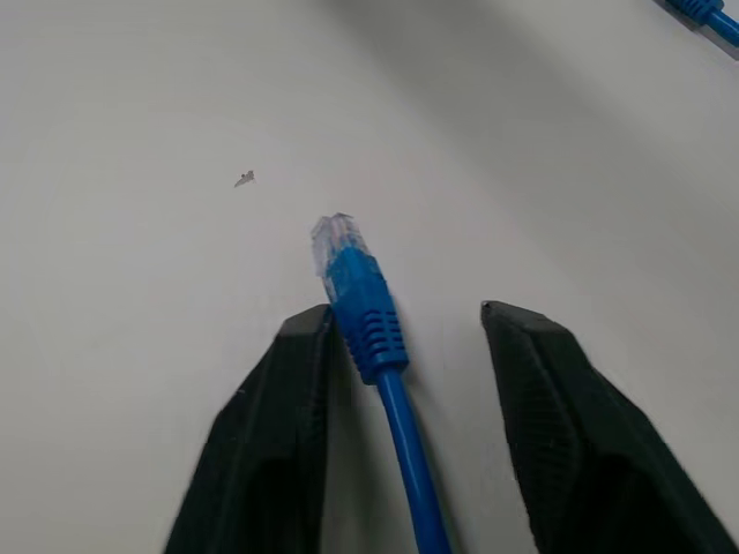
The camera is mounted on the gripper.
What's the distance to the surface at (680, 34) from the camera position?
About 6.4in.
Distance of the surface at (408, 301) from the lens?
About 4.2in.
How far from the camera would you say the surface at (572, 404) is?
About 2.5in.
